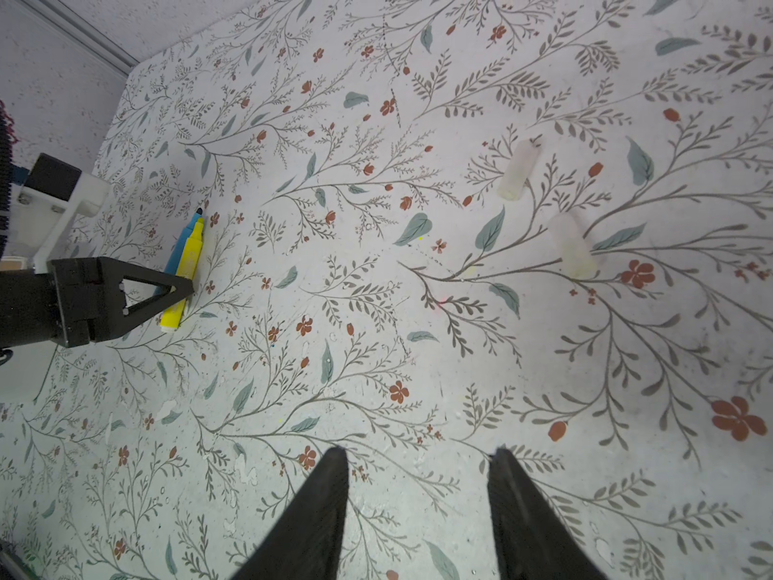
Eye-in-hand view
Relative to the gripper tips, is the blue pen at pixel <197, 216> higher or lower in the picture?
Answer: In the picture, the blue pen at pixel <197, 216> appears higher than the gripper tips.
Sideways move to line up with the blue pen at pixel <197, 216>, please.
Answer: 0.253 meters left to line up with the blue pen at pixel <197, 216>.
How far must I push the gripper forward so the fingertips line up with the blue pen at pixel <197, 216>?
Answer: 0.309 meters in the pointing direction.
